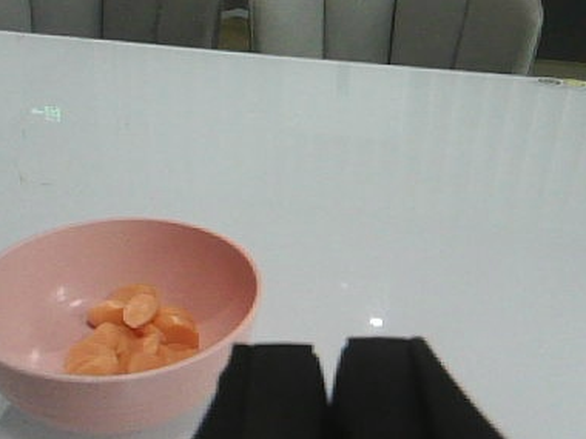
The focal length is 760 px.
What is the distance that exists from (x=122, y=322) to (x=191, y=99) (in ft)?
1.32

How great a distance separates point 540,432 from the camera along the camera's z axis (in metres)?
0.38

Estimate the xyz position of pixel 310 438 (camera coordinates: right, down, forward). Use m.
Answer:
(0.002, 0.028, 0.097)

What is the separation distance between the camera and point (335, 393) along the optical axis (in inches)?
4.29

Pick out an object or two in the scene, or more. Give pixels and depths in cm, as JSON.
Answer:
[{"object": "pink bowl", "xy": [108, 327], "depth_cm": 39.8}]

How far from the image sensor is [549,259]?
525 millimetres

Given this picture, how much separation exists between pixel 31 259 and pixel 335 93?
0.48 metres

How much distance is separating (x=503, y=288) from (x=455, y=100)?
364 mm

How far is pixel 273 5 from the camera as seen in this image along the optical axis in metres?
1.24

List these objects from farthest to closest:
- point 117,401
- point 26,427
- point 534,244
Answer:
point 534,244
point 26,427
point 117,401

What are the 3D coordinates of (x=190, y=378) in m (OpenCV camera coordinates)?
(-0.045, 0.069, 0.337)

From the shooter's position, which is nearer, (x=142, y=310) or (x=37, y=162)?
(x=142, y=310)

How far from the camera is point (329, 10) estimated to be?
4.241 feet

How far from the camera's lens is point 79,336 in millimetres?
403

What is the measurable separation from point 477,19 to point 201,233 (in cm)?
95.3

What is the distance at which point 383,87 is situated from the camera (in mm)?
835

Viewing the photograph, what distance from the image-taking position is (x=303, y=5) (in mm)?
1264

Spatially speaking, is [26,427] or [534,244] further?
[534,244]
